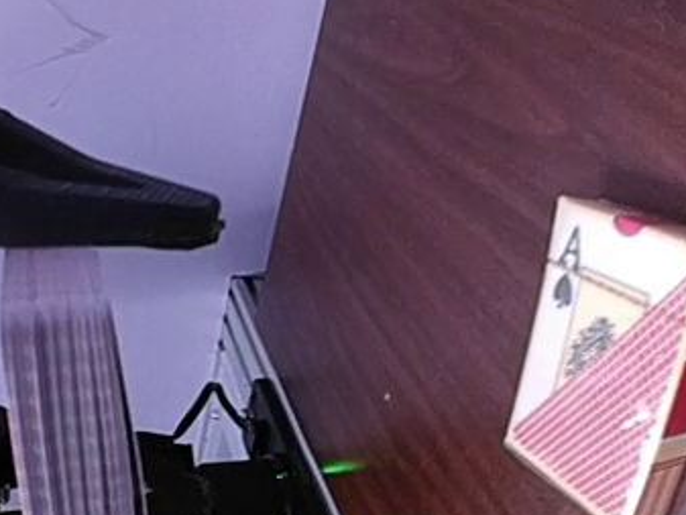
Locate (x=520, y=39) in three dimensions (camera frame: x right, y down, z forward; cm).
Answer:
(7.4, -8.9, 26.9)

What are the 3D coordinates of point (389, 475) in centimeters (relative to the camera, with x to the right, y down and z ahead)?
(2.6, 11.6, 35.8)

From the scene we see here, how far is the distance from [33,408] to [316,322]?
0.37 m

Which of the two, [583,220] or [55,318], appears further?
[583,220]

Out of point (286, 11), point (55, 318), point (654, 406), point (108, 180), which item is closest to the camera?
point (55, 318)

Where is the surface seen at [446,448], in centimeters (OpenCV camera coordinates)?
(4.9, 8.9, 31.2)

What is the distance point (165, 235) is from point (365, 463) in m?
0.29

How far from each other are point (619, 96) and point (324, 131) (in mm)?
249

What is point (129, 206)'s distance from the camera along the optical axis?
0.12m

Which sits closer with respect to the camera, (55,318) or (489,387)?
(55,318)

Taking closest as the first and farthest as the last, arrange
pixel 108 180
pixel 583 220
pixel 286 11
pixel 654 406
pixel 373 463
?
pixel 108 180, pixel 654 406, pixel 583 220, pixel 373 463, pixel 286 11

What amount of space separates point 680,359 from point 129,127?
0.44 m

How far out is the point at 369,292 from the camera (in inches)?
15.22

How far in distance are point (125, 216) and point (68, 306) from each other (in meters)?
0.03

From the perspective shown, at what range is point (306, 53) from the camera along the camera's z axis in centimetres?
51.1

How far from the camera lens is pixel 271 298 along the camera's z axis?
0.54 metres

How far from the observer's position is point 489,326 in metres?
0.29

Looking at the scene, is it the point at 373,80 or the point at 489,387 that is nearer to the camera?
the point at 489,387

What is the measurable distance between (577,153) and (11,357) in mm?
209

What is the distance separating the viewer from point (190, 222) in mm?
123

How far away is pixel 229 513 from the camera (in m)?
0.43

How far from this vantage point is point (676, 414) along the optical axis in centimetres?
17.9

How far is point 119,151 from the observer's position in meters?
0.52
